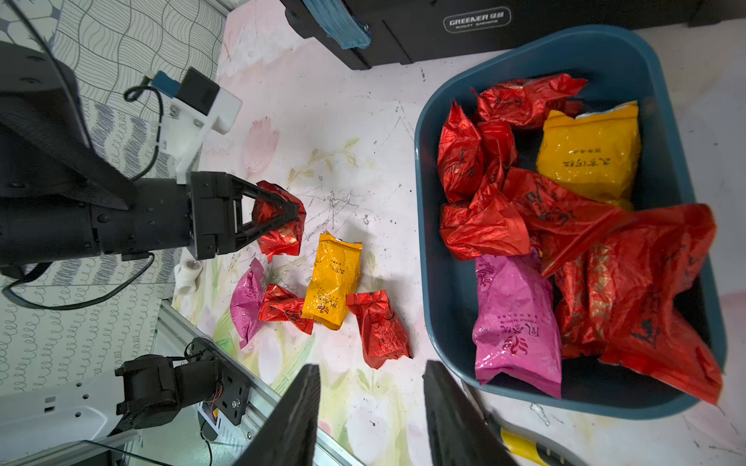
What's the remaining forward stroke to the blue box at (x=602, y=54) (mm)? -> 158 mm
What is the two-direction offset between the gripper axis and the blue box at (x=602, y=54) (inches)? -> 6.5 in to the right, 4.3 in up
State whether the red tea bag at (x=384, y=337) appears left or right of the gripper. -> right
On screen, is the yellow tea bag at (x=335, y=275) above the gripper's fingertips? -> yes
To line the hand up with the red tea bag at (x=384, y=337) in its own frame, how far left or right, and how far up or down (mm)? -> 15 mm to the right, 138 mm down
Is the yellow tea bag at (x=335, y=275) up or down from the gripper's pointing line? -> down
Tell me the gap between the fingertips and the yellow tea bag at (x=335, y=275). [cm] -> 23.3 cm
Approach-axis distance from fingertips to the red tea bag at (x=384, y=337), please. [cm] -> 14.3 cm
